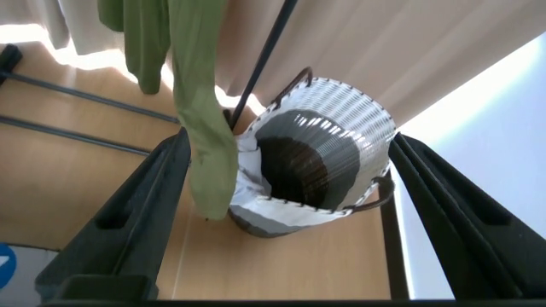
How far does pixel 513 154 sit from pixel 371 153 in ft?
1.305

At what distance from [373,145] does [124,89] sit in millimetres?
848

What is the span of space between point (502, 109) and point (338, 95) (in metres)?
0.518

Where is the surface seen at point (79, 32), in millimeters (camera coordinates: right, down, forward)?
(-646, -405, 925)

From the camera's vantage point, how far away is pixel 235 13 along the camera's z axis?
878mm

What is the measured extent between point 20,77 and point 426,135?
1.412 m

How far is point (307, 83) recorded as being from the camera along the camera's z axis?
0.713m

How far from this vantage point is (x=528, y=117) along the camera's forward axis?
782 millimetres

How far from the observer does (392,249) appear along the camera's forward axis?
108.8cm

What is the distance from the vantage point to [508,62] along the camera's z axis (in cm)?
85.3

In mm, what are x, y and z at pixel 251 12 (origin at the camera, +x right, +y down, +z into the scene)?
(-62, -443, 871)

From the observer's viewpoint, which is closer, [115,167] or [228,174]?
[228,174]

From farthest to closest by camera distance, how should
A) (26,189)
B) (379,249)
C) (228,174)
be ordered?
(379,249), (26,189), (228,174)

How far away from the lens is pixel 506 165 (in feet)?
2.620

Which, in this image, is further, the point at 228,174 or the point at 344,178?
the point at 344,178

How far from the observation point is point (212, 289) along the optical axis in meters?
0.832

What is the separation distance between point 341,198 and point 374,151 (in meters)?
0.175

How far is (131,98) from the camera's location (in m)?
0.947

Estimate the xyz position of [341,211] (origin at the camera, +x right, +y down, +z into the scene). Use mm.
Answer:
(149, 125, 582)

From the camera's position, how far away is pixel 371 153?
845mm

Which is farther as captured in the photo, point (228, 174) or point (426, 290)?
point (426, 290)

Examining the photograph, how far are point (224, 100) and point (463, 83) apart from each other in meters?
0.898

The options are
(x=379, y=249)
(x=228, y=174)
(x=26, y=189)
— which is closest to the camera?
(x=228, y=174)
